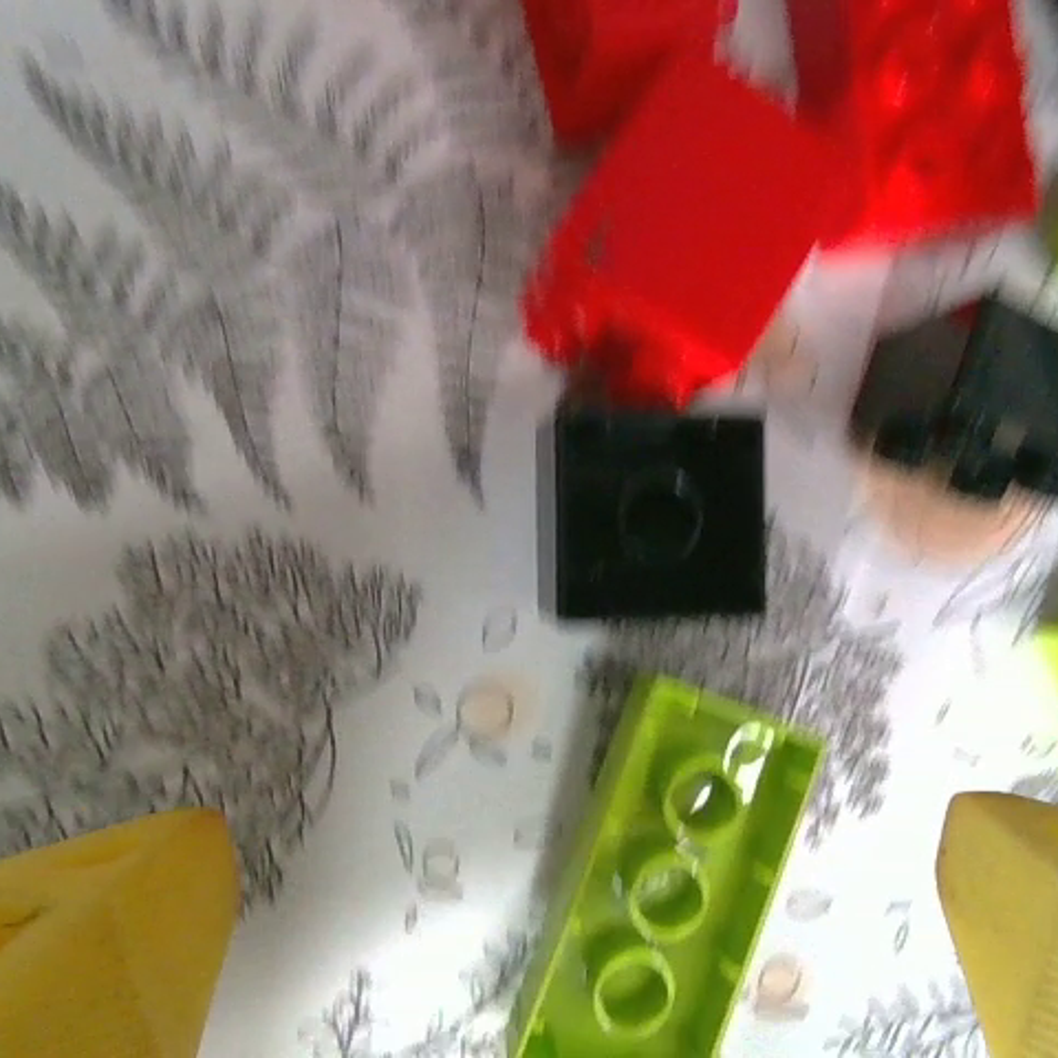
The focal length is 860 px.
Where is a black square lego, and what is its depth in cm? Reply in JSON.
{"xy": [653, 519], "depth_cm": 12.5}
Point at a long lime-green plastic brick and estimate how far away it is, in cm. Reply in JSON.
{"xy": [657, 913], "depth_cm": 13.5}
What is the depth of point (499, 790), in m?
0.142
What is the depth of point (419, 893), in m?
0.139
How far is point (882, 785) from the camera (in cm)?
15.5
